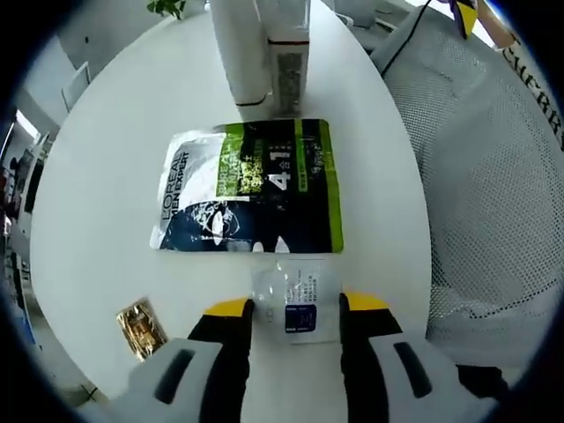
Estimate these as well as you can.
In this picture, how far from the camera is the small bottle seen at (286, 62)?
Roughly 10.0 centimetres from the viewpoint.
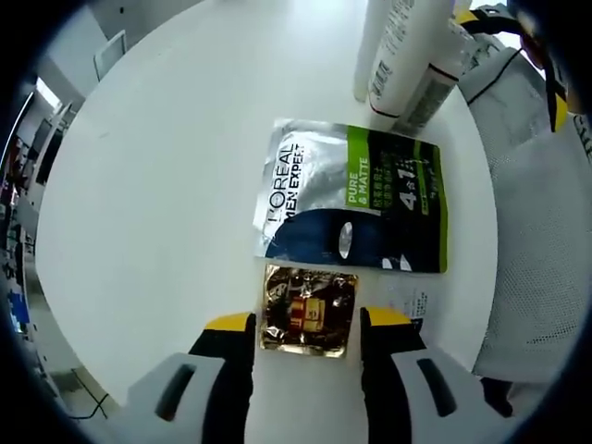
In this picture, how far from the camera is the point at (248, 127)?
Roughly 15.8 centimetres from the viewpoint.
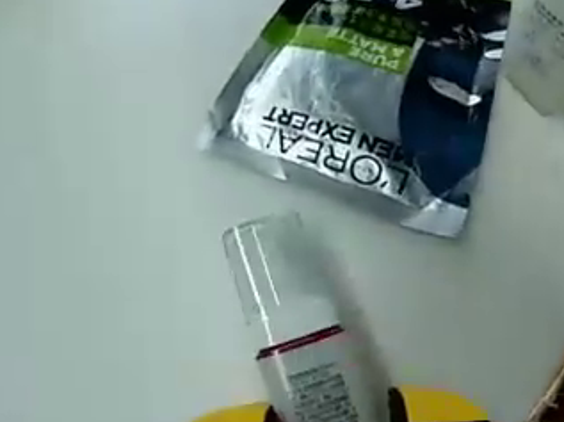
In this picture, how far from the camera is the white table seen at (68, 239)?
Roughly 16.3 centimetres from the viewpoint.
